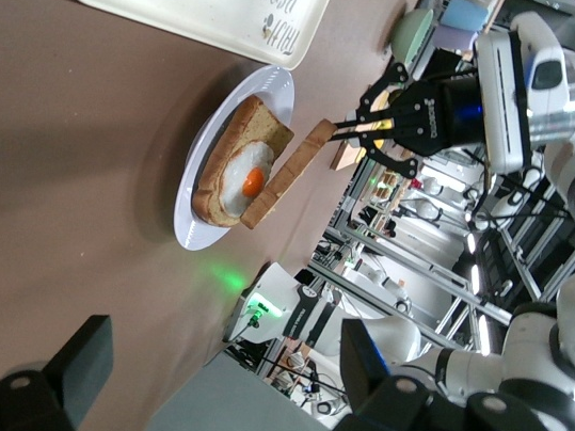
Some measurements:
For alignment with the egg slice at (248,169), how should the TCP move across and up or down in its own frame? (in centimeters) It's 0.4 cm right and 5.7 cm up in the gripper's frame.
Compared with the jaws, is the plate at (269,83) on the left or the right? Right.
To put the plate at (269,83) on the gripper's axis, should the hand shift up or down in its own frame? For pointing at the plate at (269,83), the required vertical shift in the tool frame is up.
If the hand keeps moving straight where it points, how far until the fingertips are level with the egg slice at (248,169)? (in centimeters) Around 28.6 cm to go.
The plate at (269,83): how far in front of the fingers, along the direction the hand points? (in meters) Around 0.270 m to go.
